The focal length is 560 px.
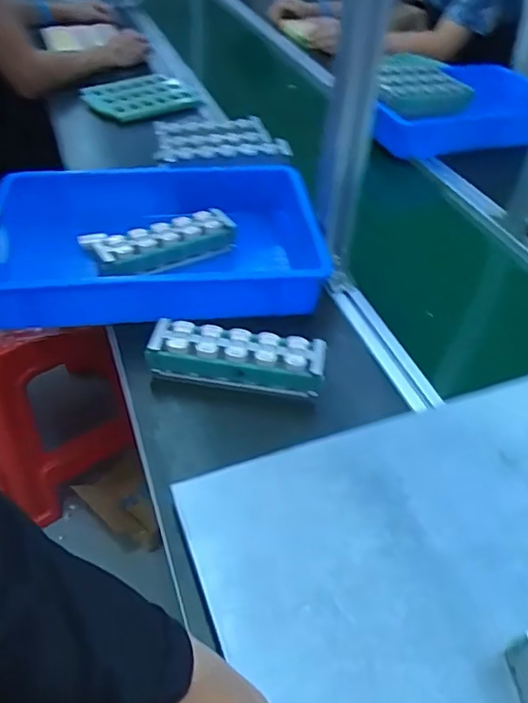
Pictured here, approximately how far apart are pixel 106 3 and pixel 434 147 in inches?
44.47

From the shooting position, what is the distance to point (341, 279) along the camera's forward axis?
791 mm

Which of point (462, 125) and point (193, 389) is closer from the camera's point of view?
point (193, 389)

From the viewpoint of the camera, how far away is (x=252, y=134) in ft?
3.382

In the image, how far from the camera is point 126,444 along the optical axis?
1.267 m

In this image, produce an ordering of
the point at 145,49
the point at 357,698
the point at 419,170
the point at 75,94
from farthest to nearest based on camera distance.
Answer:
the point at 145,49, the point at 75,94, the point at 419,170, the point at 357,698

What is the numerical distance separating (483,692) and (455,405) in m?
0.278

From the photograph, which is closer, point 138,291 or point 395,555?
point 395,555

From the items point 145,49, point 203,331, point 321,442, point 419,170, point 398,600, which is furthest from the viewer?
point 145,49

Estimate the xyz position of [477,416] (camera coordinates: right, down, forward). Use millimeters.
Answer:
(224, 68, 584)

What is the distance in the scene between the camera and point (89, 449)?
1.271 metres

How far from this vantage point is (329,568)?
0.467 metres

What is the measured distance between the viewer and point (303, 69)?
62.64 inches

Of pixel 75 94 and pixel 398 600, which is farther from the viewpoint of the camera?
pixel 75 94

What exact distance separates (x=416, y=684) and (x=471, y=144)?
3.434 feet

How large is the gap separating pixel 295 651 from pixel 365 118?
1.943 ft

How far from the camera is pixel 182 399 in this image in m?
0.645

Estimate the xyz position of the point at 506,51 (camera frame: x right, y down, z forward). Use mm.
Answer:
(822, -1014, 1910)

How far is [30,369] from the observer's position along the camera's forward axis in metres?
1.075

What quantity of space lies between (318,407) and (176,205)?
425 millimetres

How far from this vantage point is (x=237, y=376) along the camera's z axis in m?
0.627

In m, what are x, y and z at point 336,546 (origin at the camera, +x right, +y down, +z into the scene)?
(0.063, 0.169, 0.481)

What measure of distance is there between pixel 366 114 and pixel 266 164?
22.1 centimetres
